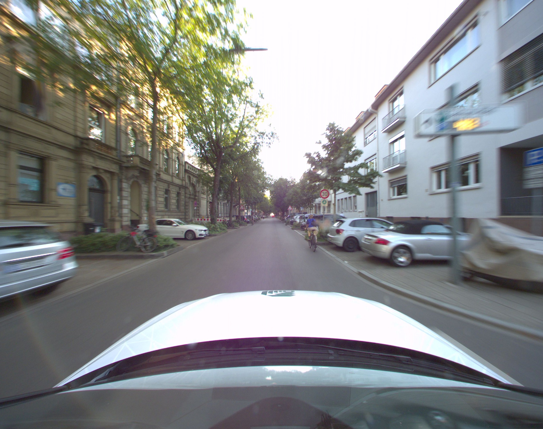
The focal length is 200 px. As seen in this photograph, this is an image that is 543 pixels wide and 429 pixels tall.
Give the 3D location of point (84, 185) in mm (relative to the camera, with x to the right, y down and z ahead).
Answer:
(-10713, -1521, 11393)

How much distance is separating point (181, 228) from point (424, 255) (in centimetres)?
1258

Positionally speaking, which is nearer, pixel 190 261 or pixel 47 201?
pixel 190 261

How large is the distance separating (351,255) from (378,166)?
12.4m

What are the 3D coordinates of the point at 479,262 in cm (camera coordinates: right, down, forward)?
(414, 98, 412)

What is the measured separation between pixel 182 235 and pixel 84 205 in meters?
5.35

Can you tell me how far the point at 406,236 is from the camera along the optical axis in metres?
6.10

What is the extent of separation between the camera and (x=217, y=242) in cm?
1189

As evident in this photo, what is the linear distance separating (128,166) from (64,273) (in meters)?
12.8

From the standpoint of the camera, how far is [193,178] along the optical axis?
26948 mm

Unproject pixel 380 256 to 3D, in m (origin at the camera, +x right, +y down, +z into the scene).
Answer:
(3.20, 1.31, 6.20)

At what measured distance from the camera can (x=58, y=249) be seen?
3.90 metres

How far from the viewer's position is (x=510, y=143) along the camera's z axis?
25.3ft

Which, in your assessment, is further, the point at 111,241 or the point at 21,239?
the point at 111,241

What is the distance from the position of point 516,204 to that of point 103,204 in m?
21.5

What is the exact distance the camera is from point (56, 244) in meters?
3.89

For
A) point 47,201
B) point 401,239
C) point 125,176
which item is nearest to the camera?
point 401,239

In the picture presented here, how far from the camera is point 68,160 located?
10804 mm

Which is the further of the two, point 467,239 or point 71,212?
point 71,212

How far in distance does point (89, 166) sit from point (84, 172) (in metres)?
0.42

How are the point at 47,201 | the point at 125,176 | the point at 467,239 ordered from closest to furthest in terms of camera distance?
the point at 467,239 < the point at 47,201 < the point at 125,176

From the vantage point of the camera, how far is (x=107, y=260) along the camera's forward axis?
283 inches

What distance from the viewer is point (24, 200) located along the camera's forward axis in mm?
9099
